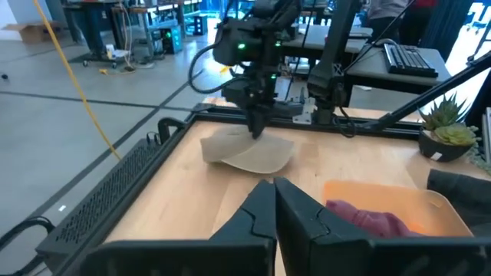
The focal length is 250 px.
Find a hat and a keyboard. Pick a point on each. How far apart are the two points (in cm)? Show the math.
Hat: pixel (259, 156), depth ~ 54.7 cm
Keyboard: pixel (406, 62), depth ~ 94.8 cm
Gap across the image ~ 67.6 cm
Depth gap = 94.8 - 54.7 = 40.1 cm
Total distance = sqrt(gap across the image**2 + depth gap**2) = sqrt(67.6**2 + 40.1**2) = 78.6 cm
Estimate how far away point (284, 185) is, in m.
0.095
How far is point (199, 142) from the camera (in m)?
0.628
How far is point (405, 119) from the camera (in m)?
0.708
